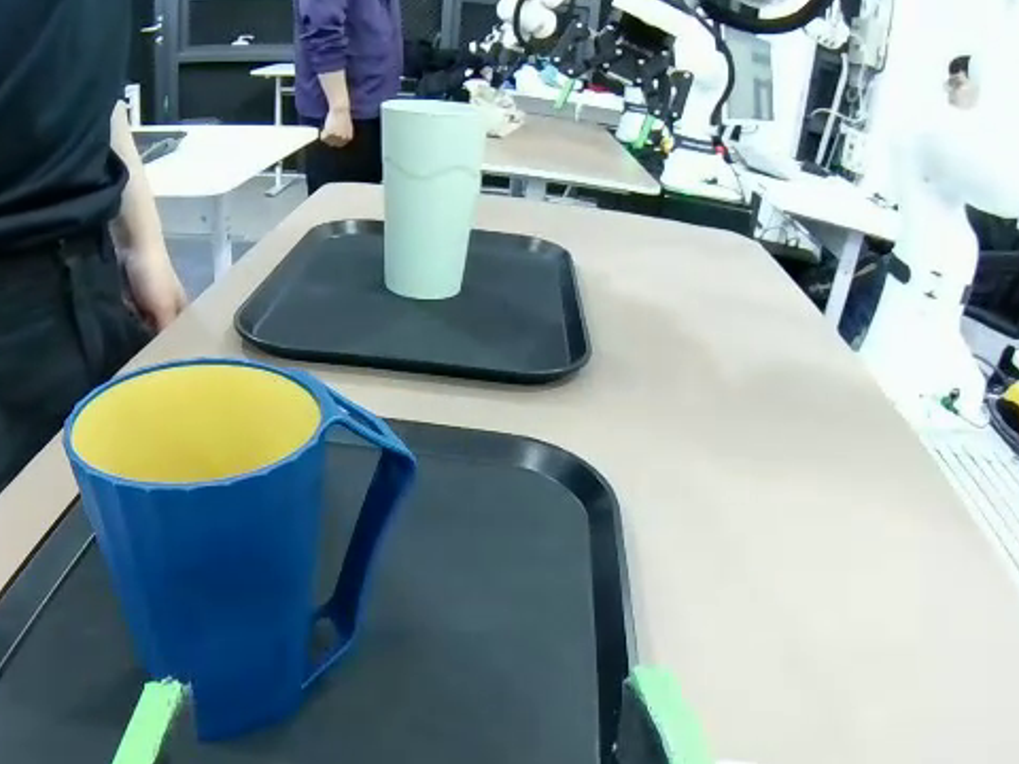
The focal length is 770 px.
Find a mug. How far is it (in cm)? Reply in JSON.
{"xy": [200, 453], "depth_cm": 25.3}
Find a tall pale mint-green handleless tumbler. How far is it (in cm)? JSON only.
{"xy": [432, 139], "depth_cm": 55.4}
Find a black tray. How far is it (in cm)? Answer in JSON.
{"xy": [321, 308], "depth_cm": 59.7}
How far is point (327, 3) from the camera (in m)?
1.810
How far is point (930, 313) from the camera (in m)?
0.763
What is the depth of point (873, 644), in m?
0.325
